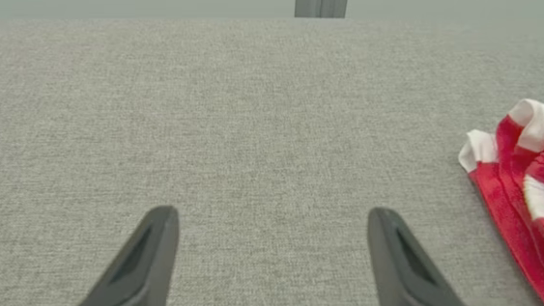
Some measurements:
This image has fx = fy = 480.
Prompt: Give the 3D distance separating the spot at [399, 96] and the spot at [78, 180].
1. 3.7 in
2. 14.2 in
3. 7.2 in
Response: 3. 7.2 in

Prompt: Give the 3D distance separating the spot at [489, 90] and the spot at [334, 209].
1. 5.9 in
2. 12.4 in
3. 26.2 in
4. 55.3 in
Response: 1. 5.9 in

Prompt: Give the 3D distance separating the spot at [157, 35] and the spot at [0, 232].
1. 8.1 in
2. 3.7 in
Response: 1. 8.1 in

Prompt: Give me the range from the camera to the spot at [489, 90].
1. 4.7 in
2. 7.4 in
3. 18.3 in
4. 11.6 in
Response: 4. 11.6 in

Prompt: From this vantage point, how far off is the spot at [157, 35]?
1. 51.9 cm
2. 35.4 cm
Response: 2. 35.4 cm

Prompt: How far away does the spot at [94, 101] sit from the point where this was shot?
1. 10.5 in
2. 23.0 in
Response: 1. 10.5 in

